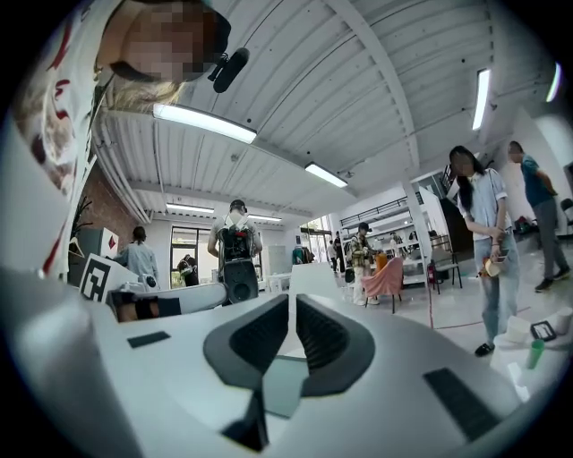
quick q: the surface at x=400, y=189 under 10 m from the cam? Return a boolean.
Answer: True
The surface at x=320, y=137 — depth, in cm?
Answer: Close to 198.5 cm.
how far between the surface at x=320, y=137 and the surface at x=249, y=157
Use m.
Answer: Around 1.303 m.
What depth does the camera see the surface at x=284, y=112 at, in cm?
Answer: That's 151.1 cm.
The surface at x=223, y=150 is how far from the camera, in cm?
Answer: 199.6 cm, roughly.
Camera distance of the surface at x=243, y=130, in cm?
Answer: The camera is 133.0 cm from the surface at x=243, y=130.
